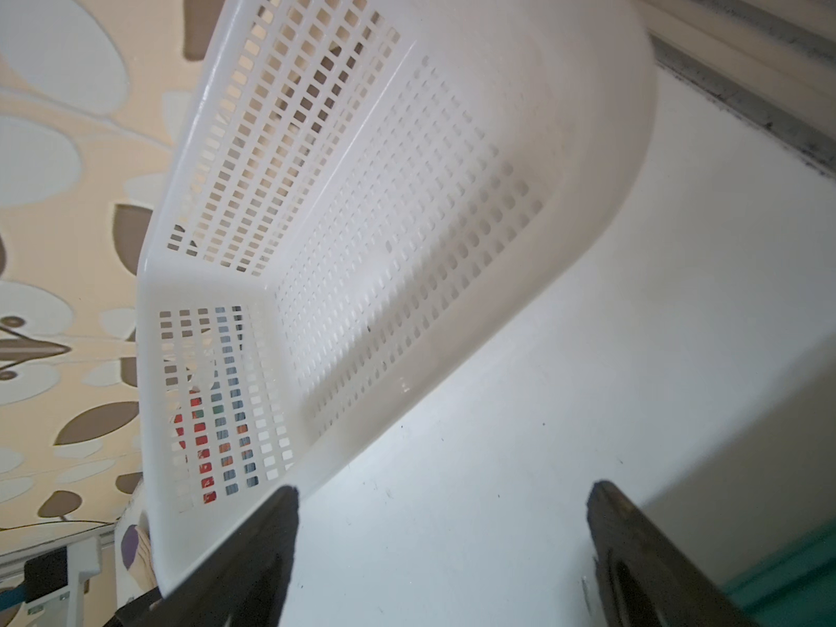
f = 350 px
Query: How far must the jaws travel forward to reach the level of the basket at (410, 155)?
A. 39.8 centimeters
B. 20.4 centimeters
Result: B
Query: If you want to line up with the basket, is it a left or a right move?
A. left
B. right
Result: A
